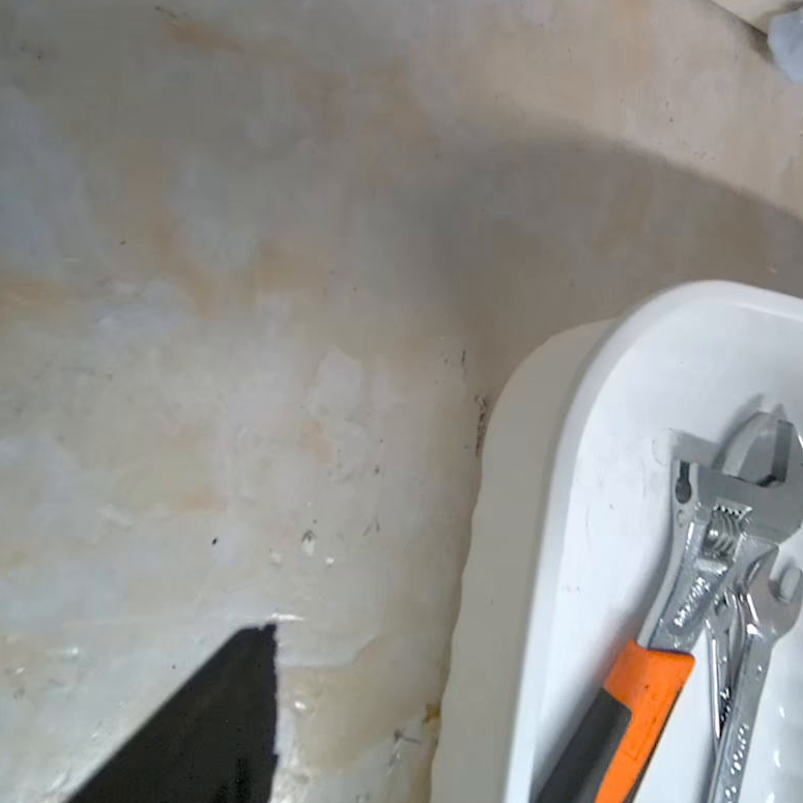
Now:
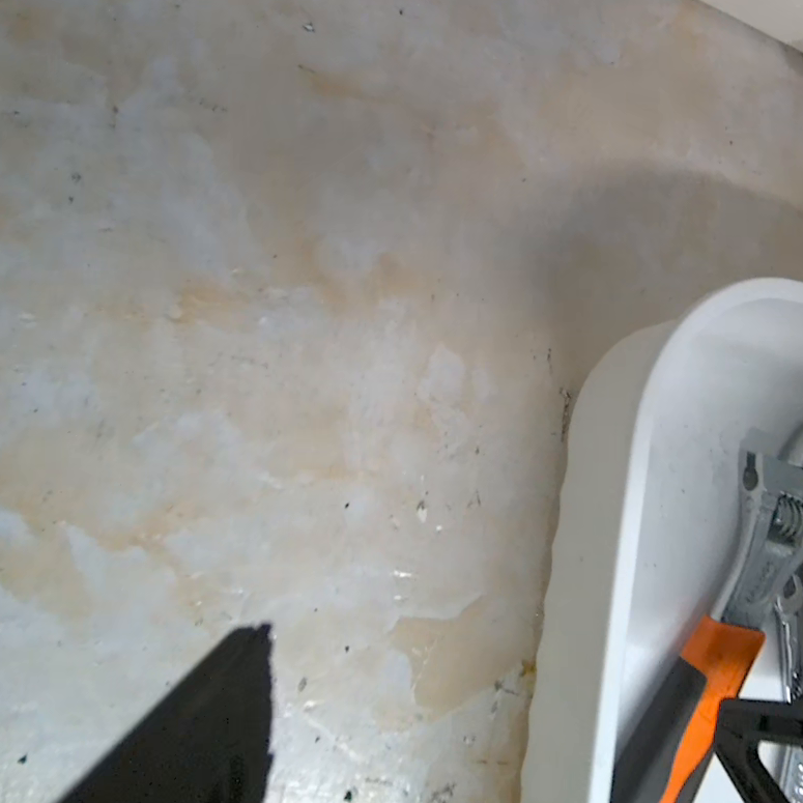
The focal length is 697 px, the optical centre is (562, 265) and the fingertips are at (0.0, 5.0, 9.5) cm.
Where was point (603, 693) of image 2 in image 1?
[518, 734]
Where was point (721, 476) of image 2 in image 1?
[652, 488]
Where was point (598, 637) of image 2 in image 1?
[513, 672]
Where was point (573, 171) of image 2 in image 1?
[495, 147]
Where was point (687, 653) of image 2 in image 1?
[610, 683]
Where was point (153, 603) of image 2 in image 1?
out of view
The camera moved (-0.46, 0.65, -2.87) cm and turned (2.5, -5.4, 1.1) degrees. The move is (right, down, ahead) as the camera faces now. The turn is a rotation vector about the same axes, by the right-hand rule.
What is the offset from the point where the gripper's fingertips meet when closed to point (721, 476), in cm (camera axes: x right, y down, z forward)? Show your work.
Same point in image 1: (652, 488)
Lens distortion: small
Corrected for the turn = (652, 488) rotated by (-2.5, 5.4, -1.1) degrees = (726, 524)
Parallax in y = 524 - 476 = 48 px
Pixels from centre = 524 - 265 = 259 px
Depth = (focal length * move down - pixels from centre * move ahead) / parallax = (697 * 0.65 - 259 * (-2.87)) / 48 = (453.05 - (-743.33)) / 48 = 1196.38 / 48 = 24.9 cm
Right of the camera ~ 5.7 cm
Down from the camera ~ 7.1 cm
From the fingertips = (right, down, depth) - fingertips = (5.7, 7.1, 24.9) - (0.0, 5.0, 9.5) = (5.7, 2.1, 15.4) cm
Is that point where the fingertips would close? no
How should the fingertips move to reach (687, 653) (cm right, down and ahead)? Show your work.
Same point in image 1: (610, 683)
Lens distortion: small
Corrected for the turn = (610, 683) rotated by (-2.5, 5.4, -1.1) degrees = (688, 729)
Parallax in y = 729 - 653 = 76 px
Pixels from centre = 729 - 265 = 464 px
Depth = (focal length * move down - pixels from centre * move ahead) / parallax = (697 * 0.65 - 464 * (-2.87)) / 76 = (453.05 - (-1331.68)) / 76 = 1784.73 / 76 = 23.5 cm
Right of the camera ~ 4.2 cm
Down from the camera ~ 12.3 cm
From the fingertips = (right, down, depth) - fingertips = (4.2, 12.3, 23.5) - (0.0, 5.0, 9.5) = (4.2, 7.3, 14.0) cm
Is that point where the fingertips would close? no
